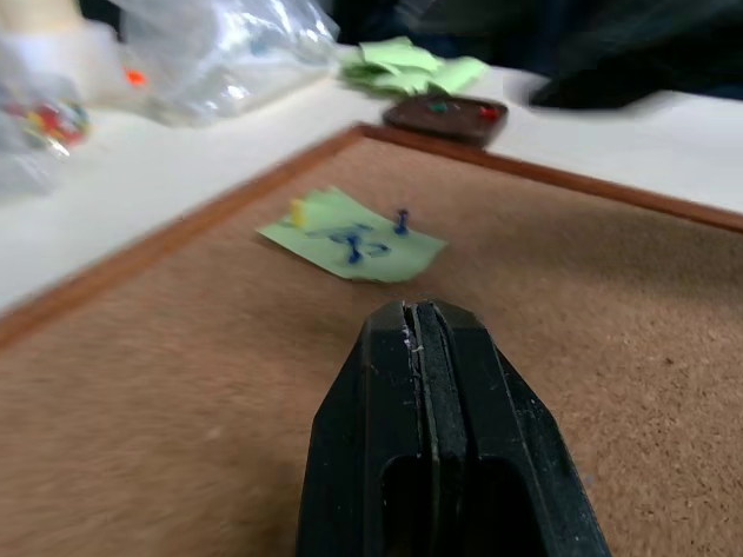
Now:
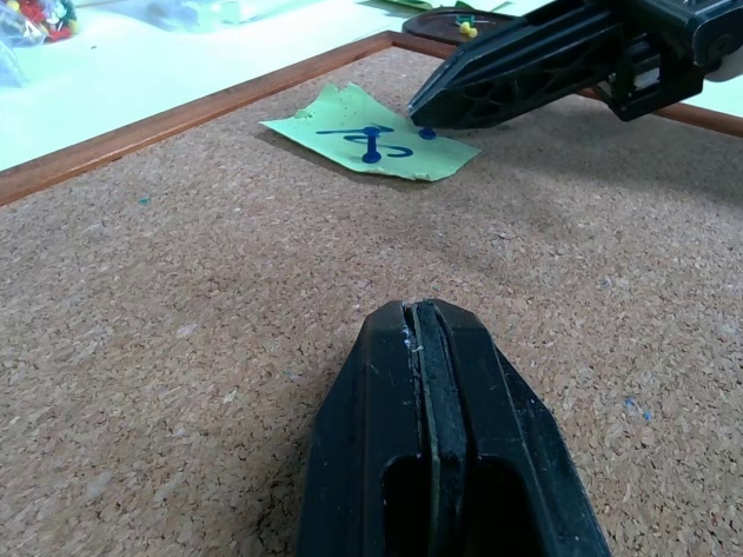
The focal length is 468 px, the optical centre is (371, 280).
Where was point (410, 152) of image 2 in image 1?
[387, 249]
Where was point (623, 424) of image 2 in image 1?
hidden
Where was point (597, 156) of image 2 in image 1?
[544, 240]
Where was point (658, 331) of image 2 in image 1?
[594, 403]
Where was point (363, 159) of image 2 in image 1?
[347, 261]
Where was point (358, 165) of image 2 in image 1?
[343, 269]
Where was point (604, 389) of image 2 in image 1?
hidden
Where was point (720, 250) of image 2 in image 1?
[644, 324]
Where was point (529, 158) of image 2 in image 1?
[487, 247]
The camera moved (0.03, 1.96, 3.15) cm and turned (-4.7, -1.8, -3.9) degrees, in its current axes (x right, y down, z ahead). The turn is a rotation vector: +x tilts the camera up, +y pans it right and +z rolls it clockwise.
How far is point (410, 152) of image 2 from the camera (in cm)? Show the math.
Match in image 1: (387, 249)
Lens distortion: small
Without the rotation = (387, 249) rotated by (4.7, 1.8, 3.9) degrees = (405, 212)
Shift in y = 212 − 152 = 60 px
Pixels from centre = 212 − 280 = -68 px
Depth = (focal length × move down − pixels from centre × move ahead) / shift = (468 × 1.96 − (-68) × 3.15) / 60 = (917.28 − (-214.2)) / 60 = 1131.48 / 60 = 18.9 cm
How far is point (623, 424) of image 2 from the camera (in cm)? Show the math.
Match in image 1: hidden, so can't triangulate
Depth by eye ≈ 10.1 cm
